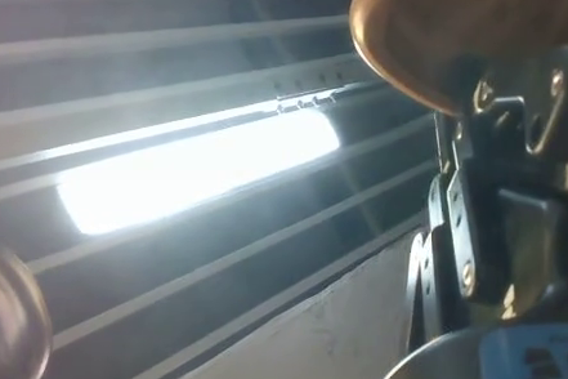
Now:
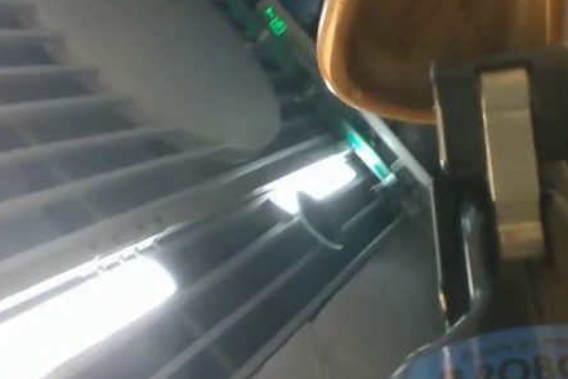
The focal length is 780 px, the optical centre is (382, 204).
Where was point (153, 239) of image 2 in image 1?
[331, 92]
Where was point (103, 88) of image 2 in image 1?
out of view
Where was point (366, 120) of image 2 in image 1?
hidden
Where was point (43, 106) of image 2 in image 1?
out of view
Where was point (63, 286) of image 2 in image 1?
[244, 118]
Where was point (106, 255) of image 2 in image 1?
[287, 98]
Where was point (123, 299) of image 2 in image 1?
[293, 142]
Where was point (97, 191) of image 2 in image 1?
[289, 34]
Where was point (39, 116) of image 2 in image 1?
out of view
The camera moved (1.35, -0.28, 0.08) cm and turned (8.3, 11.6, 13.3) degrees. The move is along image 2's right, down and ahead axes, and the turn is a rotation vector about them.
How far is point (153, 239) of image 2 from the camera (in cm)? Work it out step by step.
In image 1: (331, 92)
Lens distortion: small
Corrected for the turn = (331, 92) rotated by (-8.3, -11.6, -13.3) degrees = (158, 237)
Disparity in x = 158 - 153 = 5 px, too small to triangulate
Depth ≈ 277.6 cm
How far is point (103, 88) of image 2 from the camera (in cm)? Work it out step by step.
In image 1: out of view, so can't triangulate
Depth ≈ 340.3 cm
